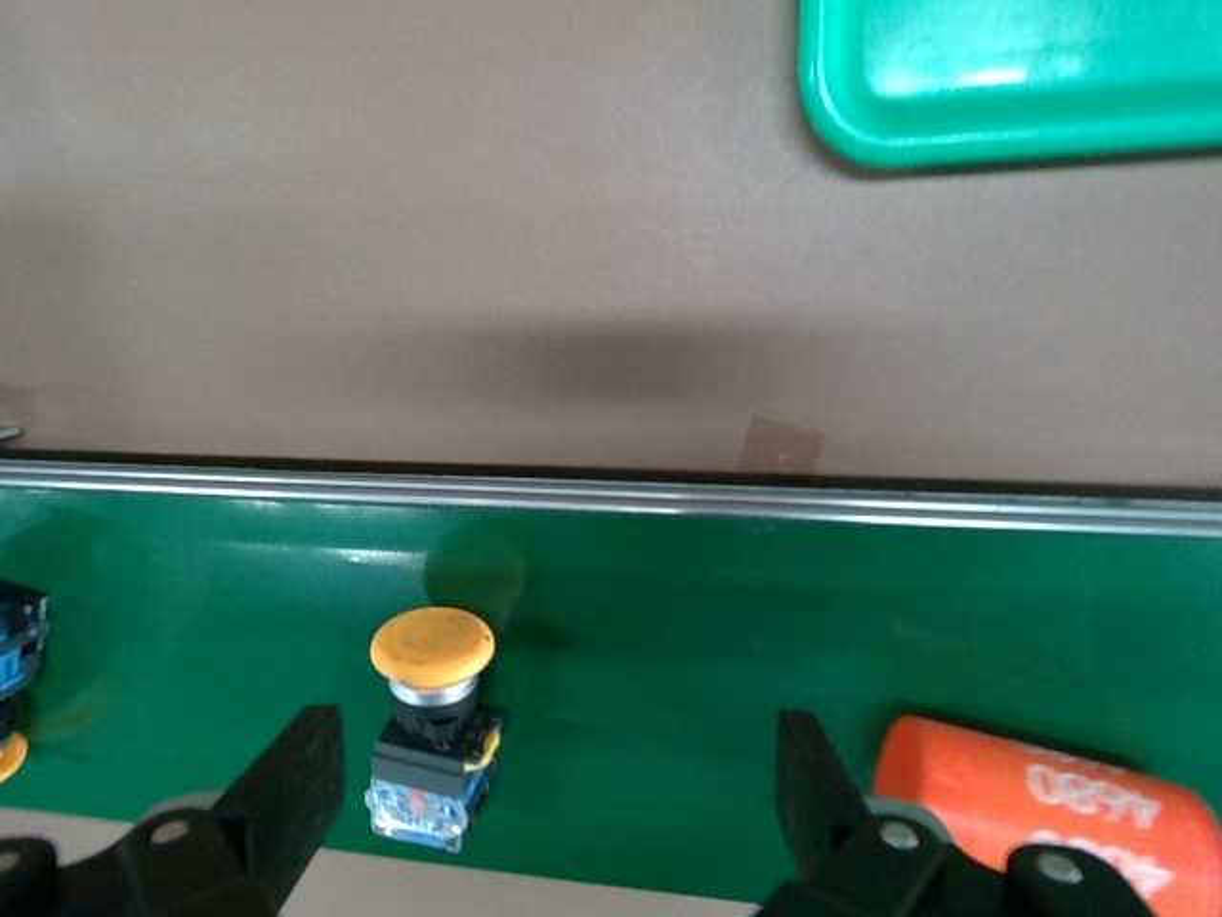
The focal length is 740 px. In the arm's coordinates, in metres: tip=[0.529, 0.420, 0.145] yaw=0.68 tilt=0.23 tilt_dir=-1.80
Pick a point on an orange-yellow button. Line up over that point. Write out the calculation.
Orange-yellow button: at (434, 648)
Where the gripper would land: (624, 583)
Offset right in the picture ≈ -0.061 m
Offset up in the picture ≈ -0.020 m
Picture right, in the arm's axes = (cos(yaw), sin(yaw)) = (cos(0.68), sin(0.68)) = (0.778, 0.629)
Picture up, in the arm's axes = (-sin(yaw), cos(yaw)) = (-0.629, 0.778)
Move = offset right * picture right + offset up * picture up = -0.061 * (0.778, 0.629) + (-0.020) * (-0.629, 0.778) = (-0.035, -0.054) m
Goal = tip + move = (0.529, 0.420) + (-0.035, -0.054) = (0.494, 0.366) m
Length of the move = sqrt((-0.035)^2 + (-0.054)^2) = 0.064 m
Lined up before moving (within 0.02 m)? 0.064 >= 0.02, so no
